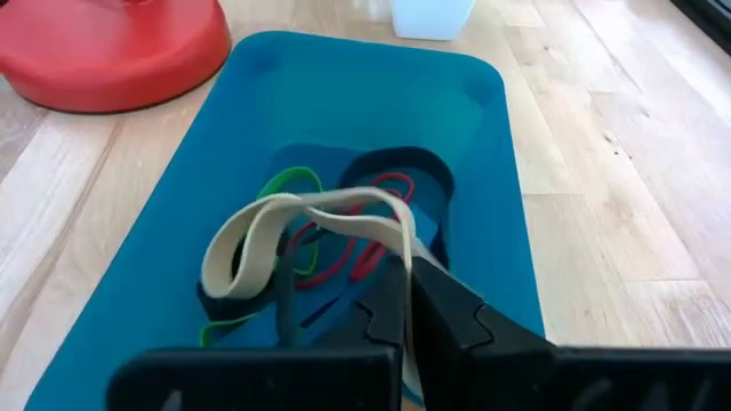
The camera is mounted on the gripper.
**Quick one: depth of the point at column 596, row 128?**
26.2 centimetres.

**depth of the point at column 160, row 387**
3.6 centimetres.

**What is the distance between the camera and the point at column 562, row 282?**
18.8 centimetres.

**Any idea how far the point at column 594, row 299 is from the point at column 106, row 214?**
25.4 centimetres.

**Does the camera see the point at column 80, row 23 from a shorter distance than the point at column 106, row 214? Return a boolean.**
False

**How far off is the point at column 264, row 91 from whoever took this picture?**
19.8 centimetres.

